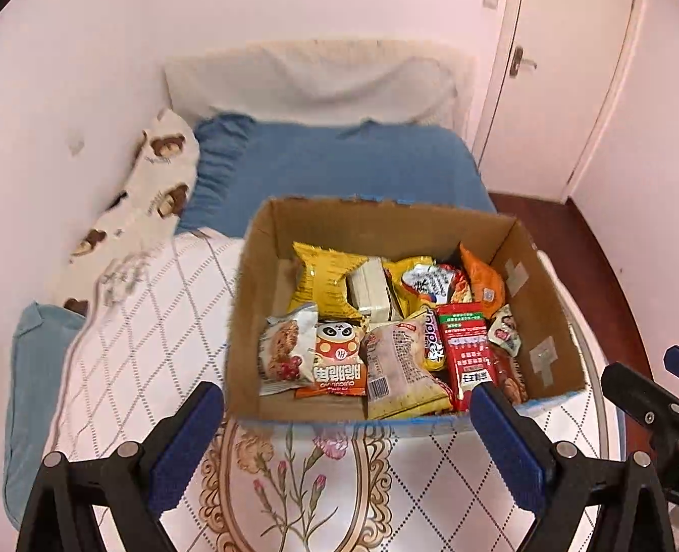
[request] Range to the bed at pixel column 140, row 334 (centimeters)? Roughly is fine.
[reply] 35 cm.
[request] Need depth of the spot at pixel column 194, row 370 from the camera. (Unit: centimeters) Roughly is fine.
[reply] 32 cm.
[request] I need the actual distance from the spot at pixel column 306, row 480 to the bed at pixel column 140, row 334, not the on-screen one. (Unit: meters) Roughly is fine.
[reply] 0.28 m.
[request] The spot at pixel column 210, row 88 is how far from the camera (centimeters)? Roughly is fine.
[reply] 119 cm.
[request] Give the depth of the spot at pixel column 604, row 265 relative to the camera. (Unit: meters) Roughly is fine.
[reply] 1.45 m.
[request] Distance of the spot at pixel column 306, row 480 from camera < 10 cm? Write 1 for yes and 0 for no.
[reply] 0
